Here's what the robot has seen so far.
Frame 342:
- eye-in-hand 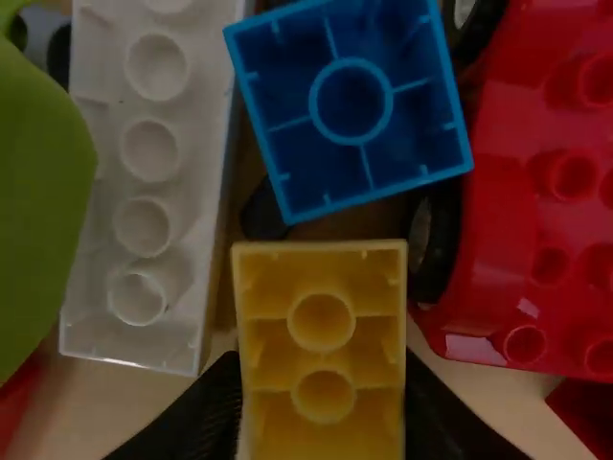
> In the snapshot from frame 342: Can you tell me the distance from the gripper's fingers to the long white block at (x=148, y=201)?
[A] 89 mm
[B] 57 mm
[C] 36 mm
[B]
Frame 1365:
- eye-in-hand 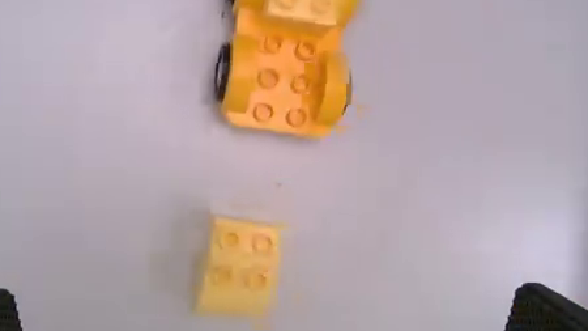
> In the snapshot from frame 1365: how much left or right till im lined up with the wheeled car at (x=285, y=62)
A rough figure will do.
Right: 10 mm
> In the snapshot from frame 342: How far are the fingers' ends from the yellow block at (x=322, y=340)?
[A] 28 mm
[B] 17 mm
[A]
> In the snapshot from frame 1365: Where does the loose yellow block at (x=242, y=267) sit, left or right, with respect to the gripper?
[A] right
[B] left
[B]
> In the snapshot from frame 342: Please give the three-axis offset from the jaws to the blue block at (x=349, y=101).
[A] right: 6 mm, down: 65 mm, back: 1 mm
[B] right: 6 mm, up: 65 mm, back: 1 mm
[B]
